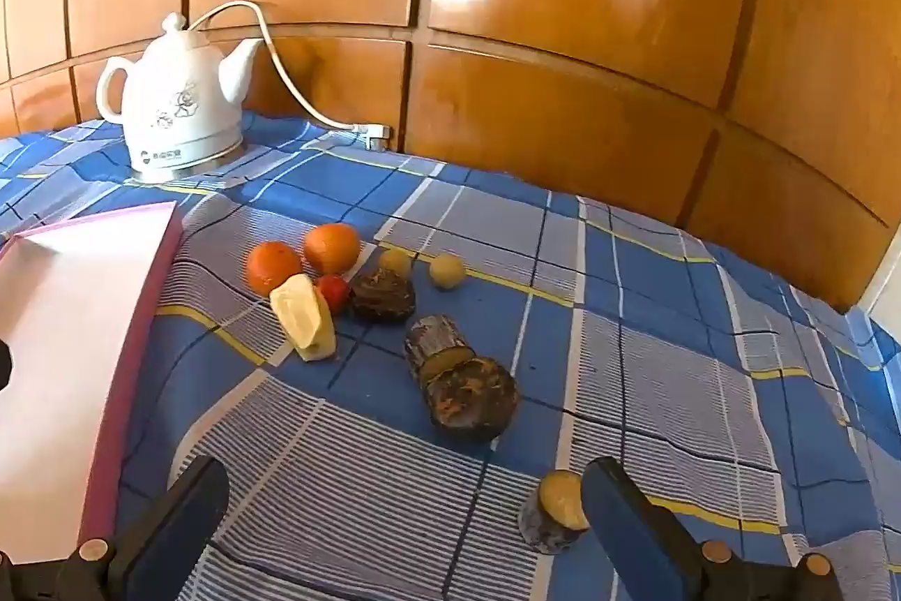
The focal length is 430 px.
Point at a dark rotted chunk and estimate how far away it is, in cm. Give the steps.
Location: (473, 399)
Edges: (434, 422), (514, 382)
Size in the image = sqrt((514 - 434)^2 + (422 - 382)^2) = 89 px
True size: about 4.5 cm
Distance from the camera = focal length * true size / size in the image = 430 * 4.5 / 89 = 21.7 cm
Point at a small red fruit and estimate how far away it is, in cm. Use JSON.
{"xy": [333, 289], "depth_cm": 27.1}
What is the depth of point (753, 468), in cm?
21.0
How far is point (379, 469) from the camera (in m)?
0.202
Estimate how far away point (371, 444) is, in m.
0.213
